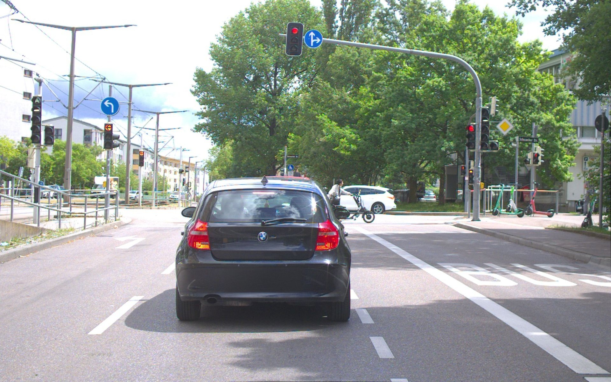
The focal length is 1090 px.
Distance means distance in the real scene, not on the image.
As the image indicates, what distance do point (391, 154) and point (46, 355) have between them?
64649 millimetres

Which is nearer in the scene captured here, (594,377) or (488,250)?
(594,377)

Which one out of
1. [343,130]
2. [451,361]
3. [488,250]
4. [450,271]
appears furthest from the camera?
[343,130]

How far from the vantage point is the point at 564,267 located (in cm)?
1831

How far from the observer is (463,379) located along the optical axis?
8.05 meters

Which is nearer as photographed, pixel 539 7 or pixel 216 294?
pixel 216 294

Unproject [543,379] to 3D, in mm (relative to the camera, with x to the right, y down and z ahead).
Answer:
(1766, 1405, 8031)

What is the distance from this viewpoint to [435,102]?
62.0 metres

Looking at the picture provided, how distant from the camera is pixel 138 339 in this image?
9.73m

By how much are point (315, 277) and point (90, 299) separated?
3.79 meters

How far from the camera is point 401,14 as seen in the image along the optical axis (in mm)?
77855

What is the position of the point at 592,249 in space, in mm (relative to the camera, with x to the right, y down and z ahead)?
(5605, 1193, 21130)

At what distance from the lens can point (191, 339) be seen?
32.0 feet

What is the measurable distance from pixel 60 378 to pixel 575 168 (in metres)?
56.4

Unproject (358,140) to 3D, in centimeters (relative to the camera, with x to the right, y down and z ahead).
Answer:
(351, -294, 6993)

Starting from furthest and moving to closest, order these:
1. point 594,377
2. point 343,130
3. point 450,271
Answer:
point 343,130, point 450,271, point 594,377

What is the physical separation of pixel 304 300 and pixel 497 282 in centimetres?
614

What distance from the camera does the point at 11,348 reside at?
9145mm

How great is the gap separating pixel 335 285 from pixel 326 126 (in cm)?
6744

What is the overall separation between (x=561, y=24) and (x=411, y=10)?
54.4 meters

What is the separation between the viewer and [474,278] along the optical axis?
52.2 ft

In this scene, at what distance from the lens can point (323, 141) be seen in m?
78.9

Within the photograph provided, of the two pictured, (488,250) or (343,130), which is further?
(343,130)
